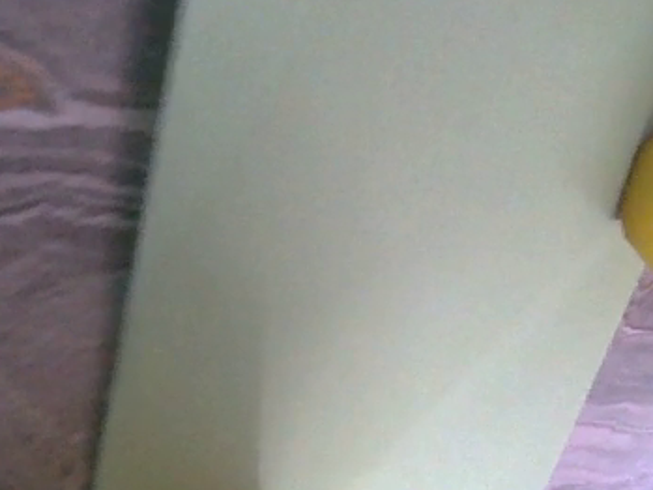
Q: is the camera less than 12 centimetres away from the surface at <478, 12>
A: Yes.
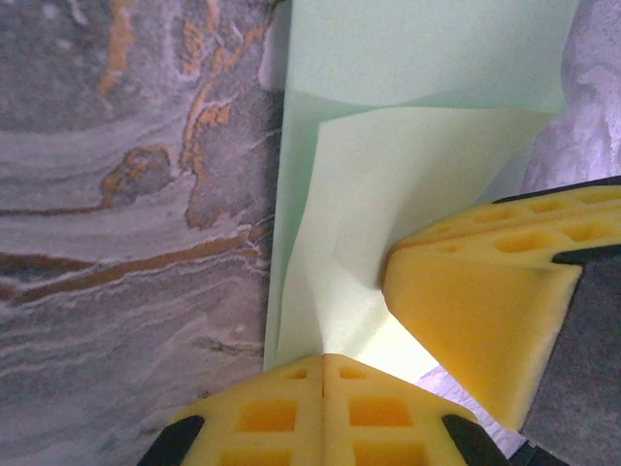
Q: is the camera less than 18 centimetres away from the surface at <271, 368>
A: Yes.
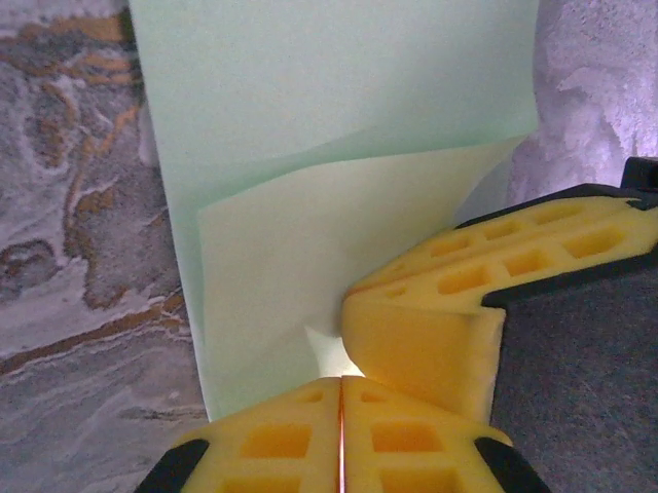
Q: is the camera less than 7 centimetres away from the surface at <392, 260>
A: No.
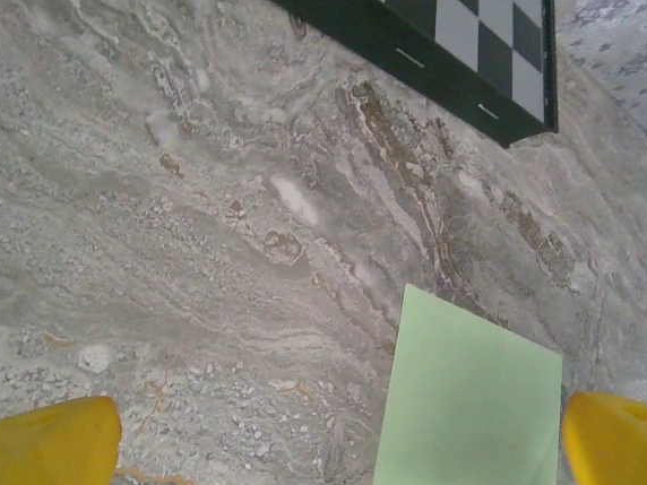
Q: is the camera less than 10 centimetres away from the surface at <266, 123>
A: No.
